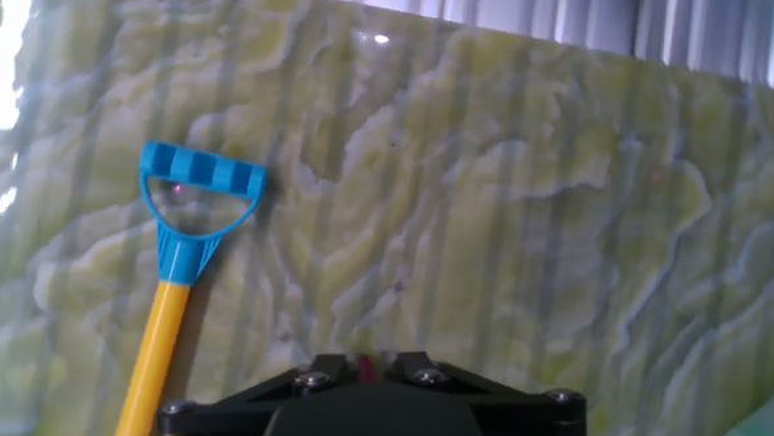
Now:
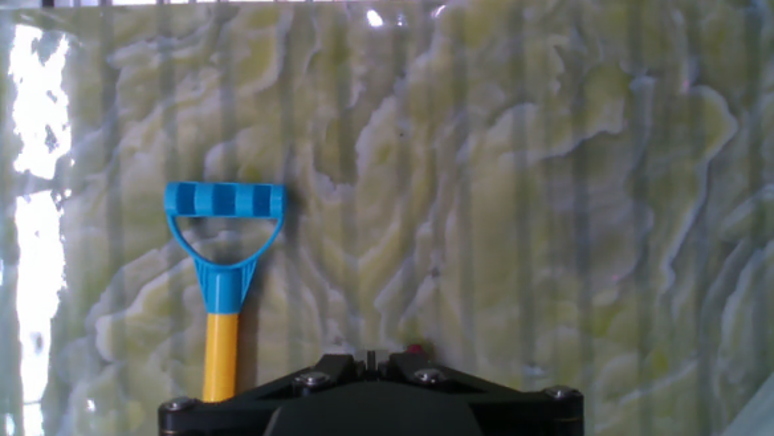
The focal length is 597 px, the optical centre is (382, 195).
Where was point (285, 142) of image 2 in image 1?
[276, 127]
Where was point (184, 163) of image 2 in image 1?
[169, 126]
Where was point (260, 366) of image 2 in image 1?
[200, 347]
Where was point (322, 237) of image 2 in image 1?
[292, 229]
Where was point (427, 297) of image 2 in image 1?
[385, 310]
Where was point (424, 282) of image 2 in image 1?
[386, 295]
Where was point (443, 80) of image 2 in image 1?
[443, 101]
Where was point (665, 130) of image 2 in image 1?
[644, 194]
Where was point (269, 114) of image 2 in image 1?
[266, 96]
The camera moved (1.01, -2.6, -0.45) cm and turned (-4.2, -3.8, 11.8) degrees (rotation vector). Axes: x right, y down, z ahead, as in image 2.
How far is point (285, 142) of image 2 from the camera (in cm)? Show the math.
In image 1: (276, 127)
Lens distortion: small
With the camera's turn undone = (276, 127) rotated by (4.2, 3.8, -11.8) degrees = (299, 103)
Disparity in y = 103 - 142 = -39 px
Pixels from centre = 103 - 195 = -92 px
Depth = (focal length * move down - pixels from centre * move ahead) / disparity = (597 * (-2.6) - (-92) * (-0.45)) / (-39) = (-1552.2 - 41.4) / (-39) = -1593.6 / (-39) = 40.9 cm
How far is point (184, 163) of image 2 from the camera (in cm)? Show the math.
In image 1: (169, 126)
Lens distortion: small
With the camera's turn undone = (169, 126) rotated by (4.2, 3.8, -11.8) degrees = (197, 124)
Disparity in y = 124 - 163 = -39 px
Pixels from centre = 124 - 195 = -71 px
Depth = (focal length * move down - pixels from centre * move ahead) / disparity = (597 * (-2.6) - (-71) * (-0.45)) / (-39) = (-1552.2 - 31.95) / (-39) = -1584.15 / (-39) = 40.6 cm
